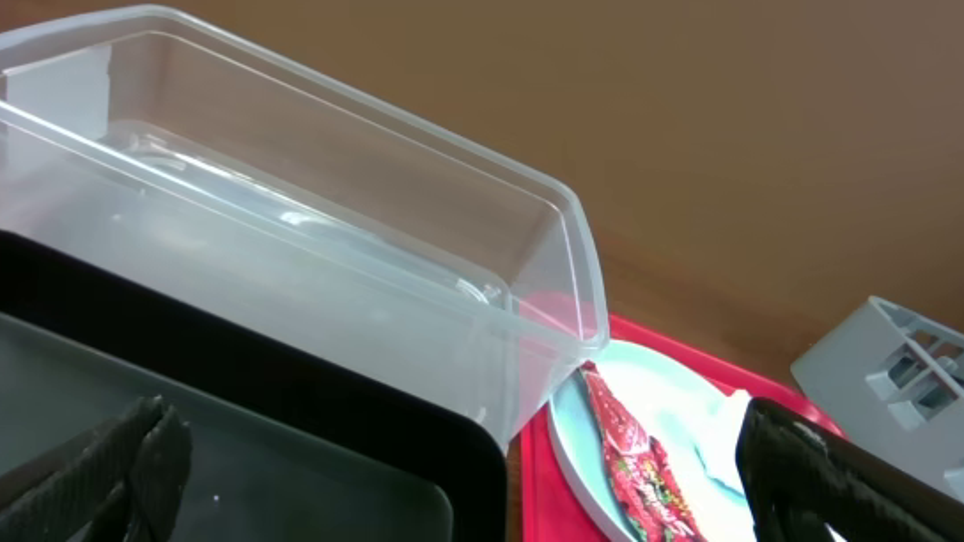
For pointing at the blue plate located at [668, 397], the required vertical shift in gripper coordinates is down.
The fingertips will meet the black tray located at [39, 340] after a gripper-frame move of 194 millimetres to the left, 90 millimetres down and 139 millimetres forward.
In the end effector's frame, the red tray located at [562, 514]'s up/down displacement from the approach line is 201 millimetres down.
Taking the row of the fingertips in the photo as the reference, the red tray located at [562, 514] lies below it.
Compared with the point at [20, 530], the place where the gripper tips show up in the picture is higher.
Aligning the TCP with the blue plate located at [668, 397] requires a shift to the right.
